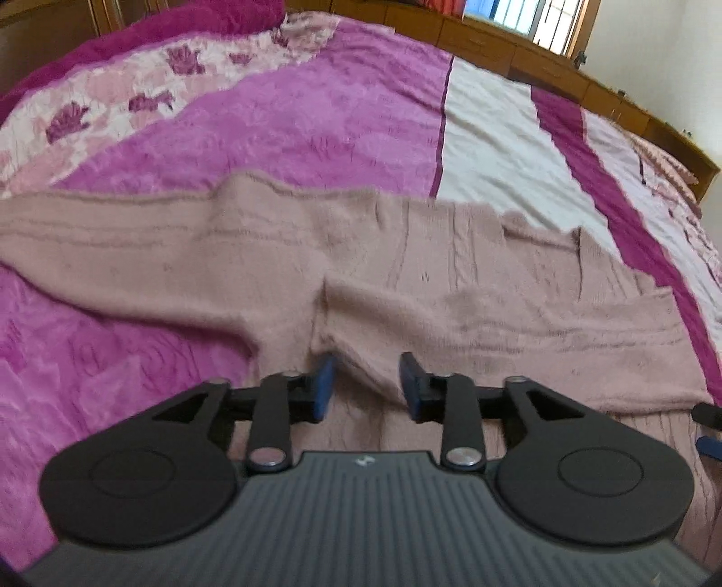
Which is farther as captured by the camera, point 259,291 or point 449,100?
point 449,100

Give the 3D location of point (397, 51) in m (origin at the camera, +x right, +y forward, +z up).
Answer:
(0.099, 0.865, 0.696)

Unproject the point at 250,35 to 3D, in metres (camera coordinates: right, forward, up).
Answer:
(-0.388, 0.865, 0.813)

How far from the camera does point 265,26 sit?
3.039 feet

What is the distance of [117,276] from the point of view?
7.46 inches

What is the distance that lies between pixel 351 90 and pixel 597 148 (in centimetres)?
75.2

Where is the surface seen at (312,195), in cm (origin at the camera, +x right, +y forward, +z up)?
(-5.0, 30.5, 7.6)

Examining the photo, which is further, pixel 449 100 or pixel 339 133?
pixel 449 100

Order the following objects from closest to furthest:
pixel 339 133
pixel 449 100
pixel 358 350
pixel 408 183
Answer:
1. pixel 358 350
2. pixel 408 183
3. pixel 339 133
4. pixel 449 100

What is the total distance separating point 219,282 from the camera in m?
0.20

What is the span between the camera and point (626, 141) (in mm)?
807

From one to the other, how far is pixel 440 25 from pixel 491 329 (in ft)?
7.79

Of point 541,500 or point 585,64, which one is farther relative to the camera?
point 585,64

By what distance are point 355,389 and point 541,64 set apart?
2600 millimetres

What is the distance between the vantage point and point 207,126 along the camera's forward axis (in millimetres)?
393

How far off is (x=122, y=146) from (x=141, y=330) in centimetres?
29.8

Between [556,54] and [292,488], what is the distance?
9.779ft

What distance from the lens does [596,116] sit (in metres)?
0.85

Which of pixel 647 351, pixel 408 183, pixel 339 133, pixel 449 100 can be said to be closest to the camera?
pixel 647 351

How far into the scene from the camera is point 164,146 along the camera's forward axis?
338mm

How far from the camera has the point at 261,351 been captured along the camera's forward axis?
0.557 ft

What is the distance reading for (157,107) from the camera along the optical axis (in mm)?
412

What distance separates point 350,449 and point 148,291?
0.517 ft
